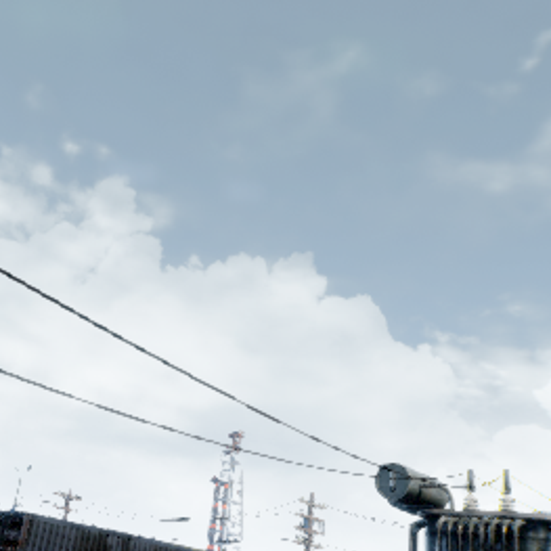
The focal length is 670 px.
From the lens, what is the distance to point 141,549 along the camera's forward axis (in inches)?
1059

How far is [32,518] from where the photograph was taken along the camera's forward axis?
2318 centimetres

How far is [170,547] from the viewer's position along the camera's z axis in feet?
92.4

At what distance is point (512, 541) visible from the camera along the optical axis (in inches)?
513
